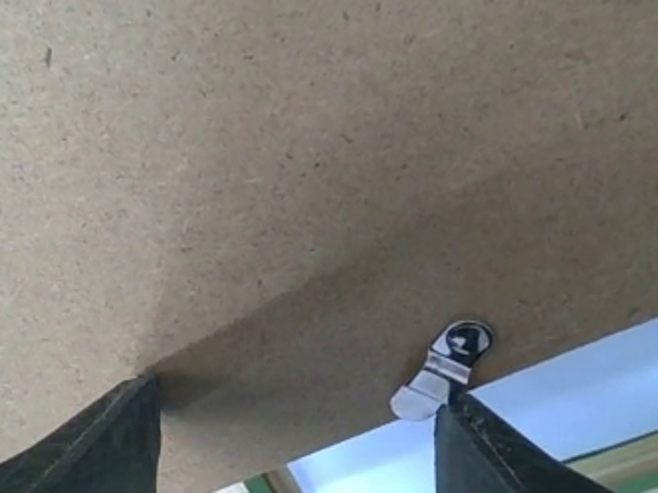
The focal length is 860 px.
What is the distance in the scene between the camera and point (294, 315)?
0.437ft

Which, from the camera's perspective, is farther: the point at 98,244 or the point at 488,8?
the point at 98,244

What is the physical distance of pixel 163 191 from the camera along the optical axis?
12.4 centimetres

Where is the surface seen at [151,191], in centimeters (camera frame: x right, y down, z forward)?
(-2.6, -0.8, 12.4)

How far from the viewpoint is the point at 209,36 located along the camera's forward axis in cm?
11.1

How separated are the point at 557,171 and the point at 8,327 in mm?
93

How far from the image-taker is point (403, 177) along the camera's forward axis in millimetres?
119

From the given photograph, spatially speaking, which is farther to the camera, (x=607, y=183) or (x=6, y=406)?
(x=6, y=406)

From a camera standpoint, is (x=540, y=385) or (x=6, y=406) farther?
(x=540, y=385)

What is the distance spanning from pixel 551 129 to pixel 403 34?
0.075ft

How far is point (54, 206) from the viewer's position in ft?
0.421

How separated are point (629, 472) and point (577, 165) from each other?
84mm

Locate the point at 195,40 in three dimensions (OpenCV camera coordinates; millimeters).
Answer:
(-17, -26, 111)

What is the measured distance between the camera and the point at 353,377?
13.9 centimetres

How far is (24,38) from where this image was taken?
0.114 meters

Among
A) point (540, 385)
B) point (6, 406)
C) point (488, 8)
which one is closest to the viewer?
point (488, 8)

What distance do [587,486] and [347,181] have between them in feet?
0.167

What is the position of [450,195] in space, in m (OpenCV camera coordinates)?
(0.017, -0.007, 0.120)

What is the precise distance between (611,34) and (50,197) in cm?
8.1

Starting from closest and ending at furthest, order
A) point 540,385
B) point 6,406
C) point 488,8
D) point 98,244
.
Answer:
point 488,8, point 98,244, point 6,406, point 540,385

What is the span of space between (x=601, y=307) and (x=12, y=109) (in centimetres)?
8.9

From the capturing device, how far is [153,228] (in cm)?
12.8

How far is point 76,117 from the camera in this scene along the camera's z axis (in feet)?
0.392
